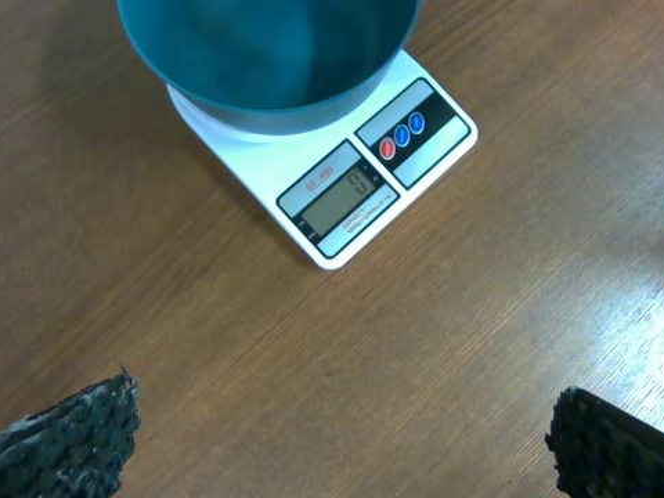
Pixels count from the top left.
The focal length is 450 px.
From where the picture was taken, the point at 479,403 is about 0.295 m away.
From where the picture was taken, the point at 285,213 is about 0.305 m away.
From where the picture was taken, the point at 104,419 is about 0.086 m away.
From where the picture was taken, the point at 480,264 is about 0.315 m away.
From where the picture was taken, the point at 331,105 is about 0.239 m away.
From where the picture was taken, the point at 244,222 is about 0.325 m away.
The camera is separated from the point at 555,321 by 0.305 m.
